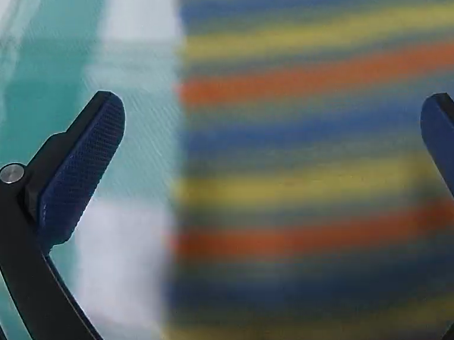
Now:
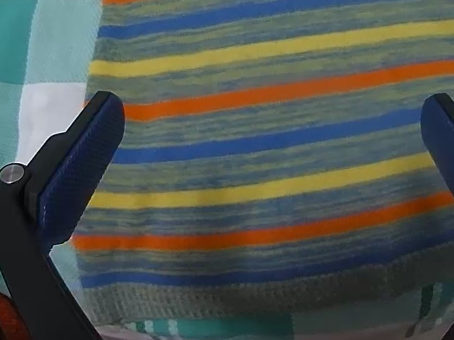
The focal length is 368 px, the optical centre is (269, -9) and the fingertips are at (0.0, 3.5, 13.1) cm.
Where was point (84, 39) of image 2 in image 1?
[156, 144]
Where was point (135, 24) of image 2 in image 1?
[224, 126]
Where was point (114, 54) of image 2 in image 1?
[202, 172]
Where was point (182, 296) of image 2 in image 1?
out of view
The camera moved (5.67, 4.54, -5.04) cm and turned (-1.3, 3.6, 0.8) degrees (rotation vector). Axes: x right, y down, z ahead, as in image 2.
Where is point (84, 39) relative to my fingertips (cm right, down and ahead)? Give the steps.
Same point in image 1: (156, 144)
Lens distortion: too large to triangulate
Estimated depth ≈ 22.2 cm
Right of the camera ≈ -12.4 cm
Down from the camera ≈ 3.2 cm
Offset = (right, down, depth) − fingertips = (-12.4, 3.2, 22.2) − (0.0, 3.5, 13.1) = (-12.4, -0.3, 9.1) cm
Between the fingers? no
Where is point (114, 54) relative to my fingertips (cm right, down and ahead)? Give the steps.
Same point in image 1: (202, 172)
Lens distortion: too large to triangulate
Estimated depth ≈ 21.1 cm
Right of the camera ≈ -9.6 cm
Down from the camera ≈ 3.9 cm
Offset = (right, down, depth) − fingertips = (-9.6, 3.9, 21.1) − (0.0, 3.5, 13.1) = (-9.6, 0.4, 8.0) cm
Between the fingers? no
